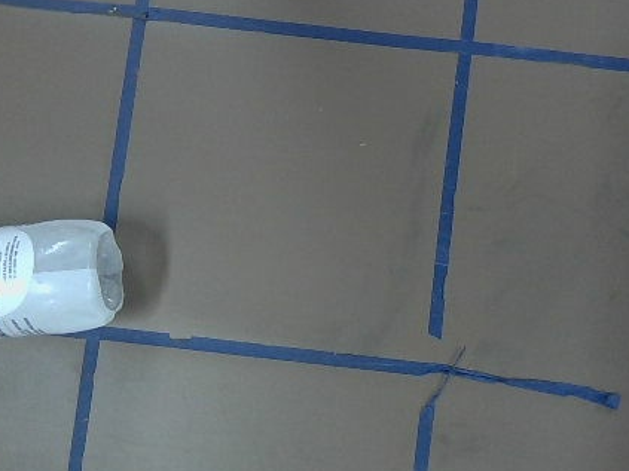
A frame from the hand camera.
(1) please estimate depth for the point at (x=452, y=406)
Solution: 0.485 m
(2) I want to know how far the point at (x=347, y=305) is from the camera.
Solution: 0.496 m
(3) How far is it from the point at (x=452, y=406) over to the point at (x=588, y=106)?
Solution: 0.241 m
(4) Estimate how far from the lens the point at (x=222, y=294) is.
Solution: 0.500 m
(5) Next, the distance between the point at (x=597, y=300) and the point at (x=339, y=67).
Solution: 0.253 m
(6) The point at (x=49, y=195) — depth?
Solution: 0.512 m
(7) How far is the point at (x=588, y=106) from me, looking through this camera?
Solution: 0.505 m
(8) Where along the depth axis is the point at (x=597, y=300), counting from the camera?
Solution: 0.489 m
